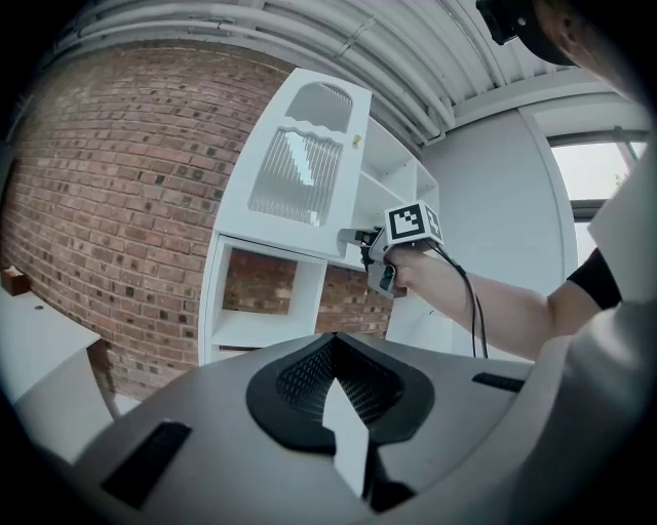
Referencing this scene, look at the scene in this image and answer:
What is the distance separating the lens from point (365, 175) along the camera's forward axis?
507mm

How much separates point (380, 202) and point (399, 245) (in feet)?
1.616

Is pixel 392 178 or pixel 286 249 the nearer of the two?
pixel 286 249

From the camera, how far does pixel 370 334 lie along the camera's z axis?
94.7 cm

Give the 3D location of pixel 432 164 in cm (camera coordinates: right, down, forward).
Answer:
(101.3, -94.9, 120.9)

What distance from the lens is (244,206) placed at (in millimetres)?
312

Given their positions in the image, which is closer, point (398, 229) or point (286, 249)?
point (398, 229)

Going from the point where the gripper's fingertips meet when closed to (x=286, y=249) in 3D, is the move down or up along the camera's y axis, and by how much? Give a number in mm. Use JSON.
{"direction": "up", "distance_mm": 82}

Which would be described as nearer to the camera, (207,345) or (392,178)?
(207,345)

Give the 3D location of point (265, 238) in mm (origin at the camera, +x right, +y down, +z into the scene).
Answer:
(-144, -51, 332)

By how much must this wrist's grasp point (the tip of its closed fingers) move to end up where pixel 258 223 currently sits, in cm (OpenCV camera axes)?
(-16.8, -13.9, 21.7)

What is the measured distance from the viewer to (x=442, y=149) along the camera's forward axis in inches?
44.20

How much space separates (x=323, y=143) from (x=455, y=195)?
125.0 centimetres

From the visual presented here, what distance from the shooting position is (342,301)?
32.54 inches

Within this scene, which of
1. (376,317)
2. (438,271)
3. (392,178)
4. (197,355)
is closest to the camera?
(438,271)

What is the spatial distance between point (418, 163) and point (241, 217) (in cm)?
90.6

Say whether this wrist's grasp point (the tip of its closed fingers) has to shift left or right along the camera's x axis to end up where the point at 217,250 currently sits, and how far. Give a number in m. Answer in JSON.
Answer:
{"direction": "left", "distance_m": 0.257}

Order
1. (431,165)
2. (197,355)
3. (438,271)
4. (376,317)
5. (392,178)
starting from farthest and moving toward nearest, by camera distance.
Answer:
(431,165)
(376,317)
(392,178)
(197,355)
(438,271)

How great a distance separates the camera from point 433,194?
847 millimetres

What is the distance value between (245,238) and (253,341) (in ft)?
0.839

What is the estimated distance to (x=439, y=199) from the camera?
1126 millimetres

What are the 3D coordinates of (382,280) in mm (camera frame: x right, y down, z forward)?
(93, 34, 263)

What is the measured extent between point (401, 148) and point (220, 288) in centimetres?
97.0

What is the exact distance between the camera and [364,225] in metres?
0.813

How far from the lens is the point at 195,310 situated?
0.492m

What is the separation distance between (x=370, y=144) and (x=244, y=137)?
0.602m

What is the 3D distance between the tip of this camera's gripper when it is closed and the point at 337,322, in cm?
76.0
